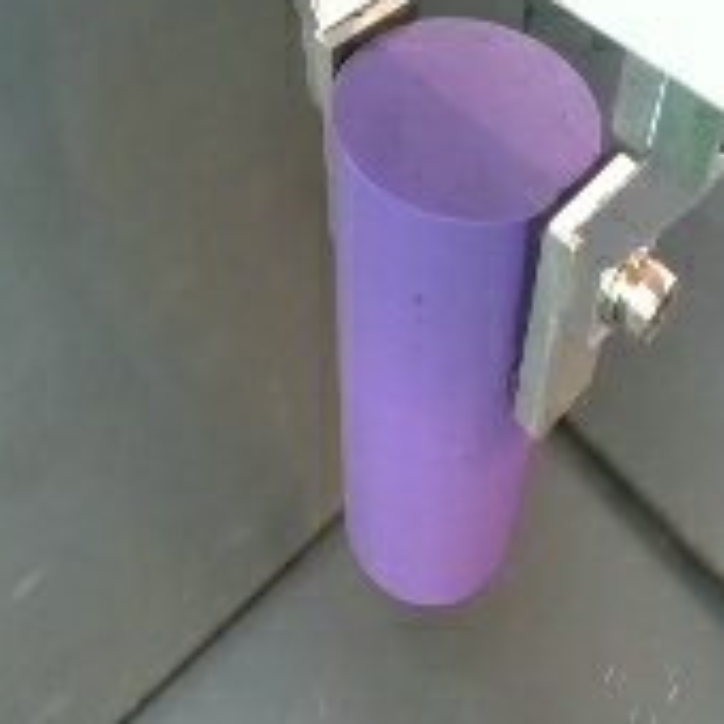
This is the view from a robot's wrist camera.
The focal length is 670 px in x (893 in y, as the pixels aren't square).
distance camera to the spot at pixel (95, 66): 24 centimeters.
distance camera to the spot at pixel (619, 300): 11 centimeters.
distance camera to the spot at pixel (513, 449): 15 centimeters.
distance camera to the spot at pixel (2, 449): 23 centimeters.
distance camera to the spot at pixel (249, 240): 26 centimeters.
